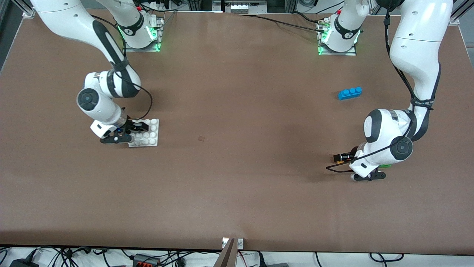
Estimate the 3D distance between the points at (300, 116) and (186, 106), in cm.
54.7
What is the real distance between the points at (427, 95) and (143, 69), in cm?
118.1
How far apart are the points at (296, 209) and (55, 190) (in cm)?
103.0
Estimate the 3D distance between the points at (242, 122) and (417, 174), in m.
0.80
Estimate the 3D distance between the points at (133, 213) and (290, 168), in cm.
69.2
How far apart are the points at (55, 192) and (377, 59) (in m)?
1.65
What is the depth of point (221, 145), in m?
1.10
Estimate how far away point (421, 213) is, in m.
1.00
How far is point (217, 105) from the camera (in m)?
1.17
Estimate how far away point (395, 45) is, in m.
0.66
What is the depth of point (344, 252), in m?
0.95
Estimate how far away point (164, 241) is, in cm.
96.9
